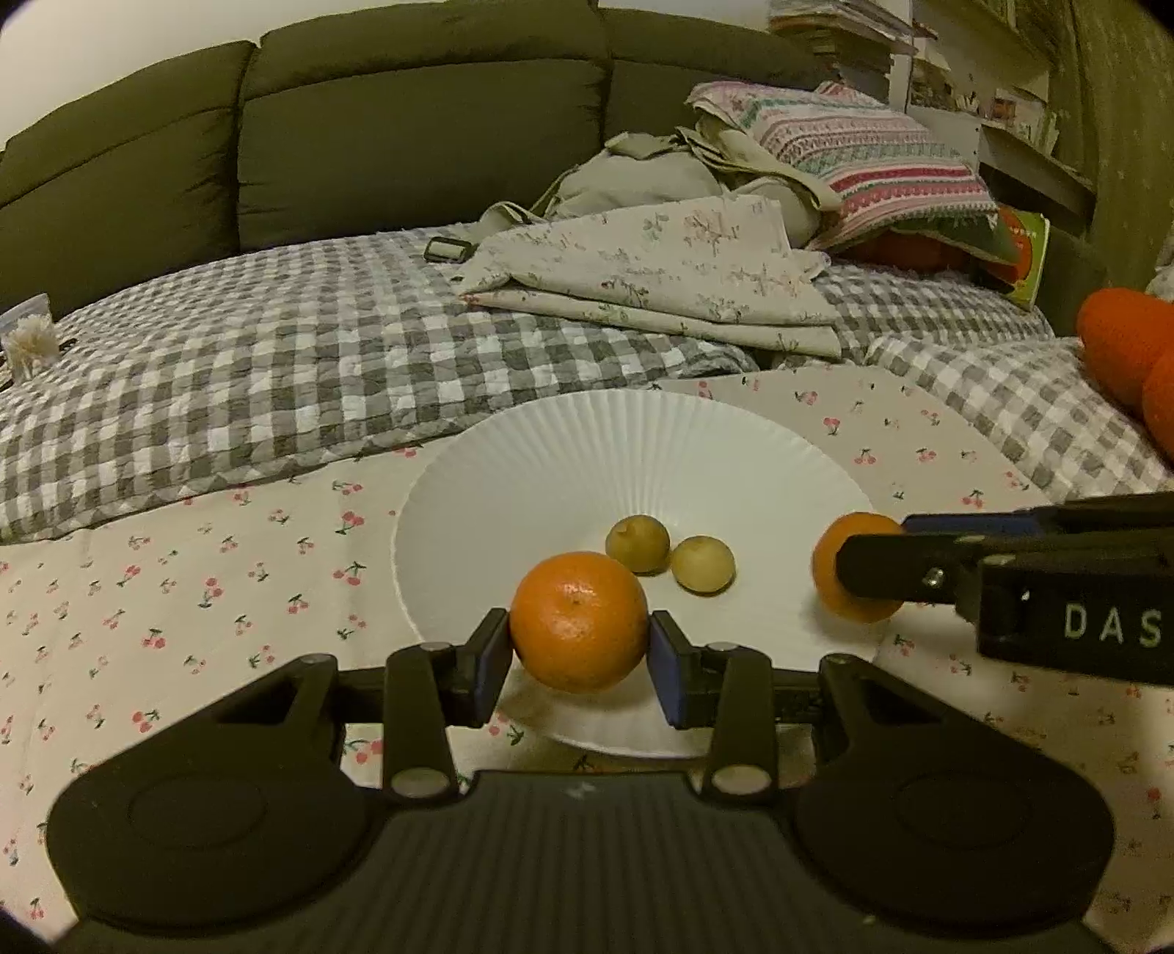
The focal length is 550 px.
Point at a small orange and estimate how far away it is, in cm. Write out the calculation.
Location: (580, 607)
Edges: (578, 552), (578, 693)
Size in pixels = 693 - 552 = 141 px
Actual size ≈ 3.8 cm
Distance = focal length * actual size / size in pixels = 550 * 3.8 / 141 = 14.8 cm
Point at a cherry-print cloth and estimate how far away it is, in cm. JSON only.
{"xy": [132, 621], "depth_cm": 21.4}
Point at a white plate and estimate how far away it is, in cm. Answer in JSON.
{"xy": [532, 485], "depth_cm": 27.1}
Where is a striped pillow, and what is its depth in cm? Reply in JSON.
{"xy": [890, 173], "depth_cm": 47.3}
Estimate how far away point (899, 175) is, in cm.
47.2
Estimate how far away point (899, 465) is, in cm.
30.4
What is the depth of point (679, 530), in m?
0.271
